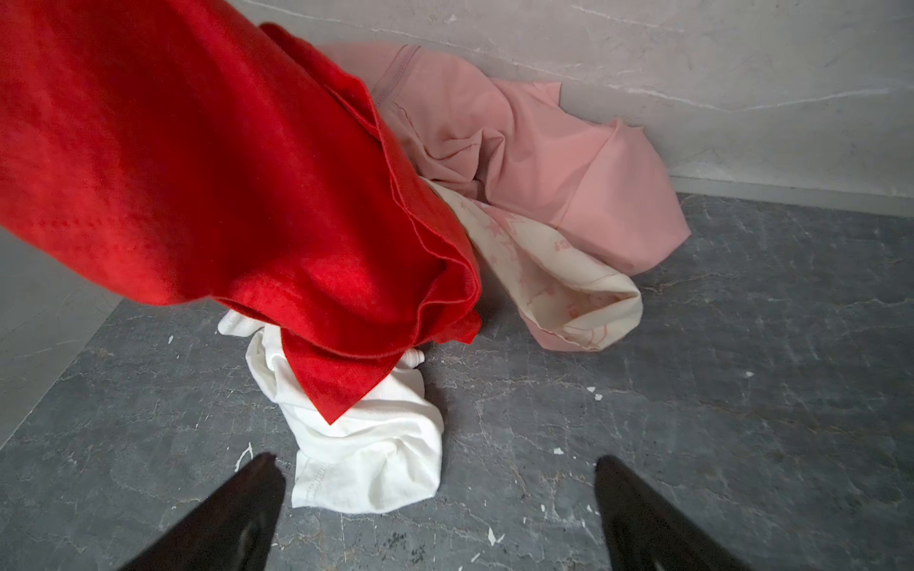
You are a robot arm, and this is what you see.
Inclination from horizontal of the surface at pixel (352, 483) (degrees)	12
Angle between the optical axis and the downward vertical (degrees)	31
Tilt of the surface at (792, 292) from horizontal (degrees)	0
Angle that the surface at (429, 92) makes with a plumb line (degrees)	58
